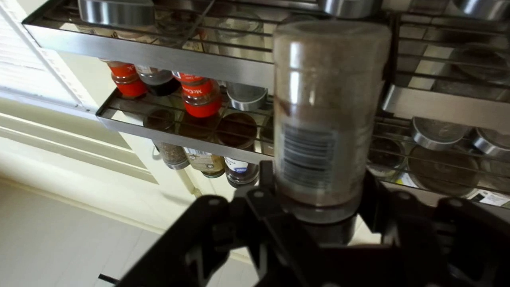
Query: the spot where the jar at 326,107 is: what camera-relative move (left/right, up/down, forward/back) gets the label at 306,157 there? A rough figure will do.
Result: Right: 0.01 m, then up: 0.02 m, then back: 0.01 m
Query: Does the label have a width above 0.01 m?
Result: Yep
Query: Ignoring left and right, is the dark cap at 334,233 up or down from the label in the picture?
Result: Down
